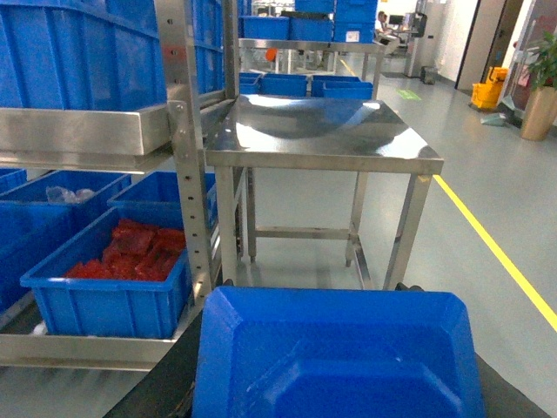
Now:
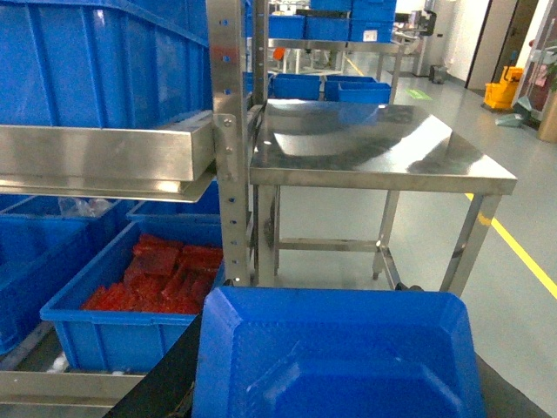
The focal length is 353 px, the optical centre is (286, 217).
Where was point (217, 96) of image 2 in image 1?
[169, 86]
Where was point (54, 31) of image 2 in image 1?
[21, 29]
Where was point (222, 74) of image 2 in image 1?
[172, 67]
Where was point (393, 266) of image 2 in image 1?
[361, 252]
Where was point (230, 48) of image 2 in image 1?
[178, 44]
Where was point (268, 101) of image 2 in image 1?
[242, 96]
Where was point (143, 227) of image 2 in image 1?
[122, 212]
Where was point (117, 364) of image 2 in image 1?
[91, 327]
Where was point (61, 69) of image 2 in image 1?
[29, 60]
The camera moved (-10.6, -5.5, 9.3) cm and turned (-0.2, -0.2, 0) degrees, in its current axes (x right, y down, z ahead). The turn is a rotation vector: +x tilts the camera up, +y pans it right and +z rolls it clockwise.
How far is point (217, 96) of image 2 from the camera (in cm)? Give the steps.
In image 1: (169, 86)
Lens distortion: small
With the camera's turn undone = (169, 86) rotated by (0.2, 0.2, 0) degrees = (170, 85)
Shift in x = 170 - 217 = -47 px
Pixels from centre = 170 - 286 = -116 px
Depth = (focal length * move right - pixels from centre * move ahead) / shift = (353 * (-10.6) - (-116) * 9.3) / (-47) = (-3741.8 - (-1078.8)) / (-47) = -2663 / (-47) = 56.7 cm
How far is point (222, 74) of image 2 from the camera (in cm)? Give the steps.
In image 1: (172, 67)
Lens distortion: small
With the camera's turn undone = (172, 67) rotated by (0.2, 0.2, 0) degrees = (173, 66)
Shift in x = 173 - 222 = -49 px
Pixels from centre = 173 - 286 = -113 px
Depth = (focal length * move right - pixels from centre * move ahead) / shift = (353 * (-10.6) - (-113) * 9.3) / (-49) = (-3741.8 - (-1050.9)) / (-49) = -2690.9 / (-49) = 54.9 cm
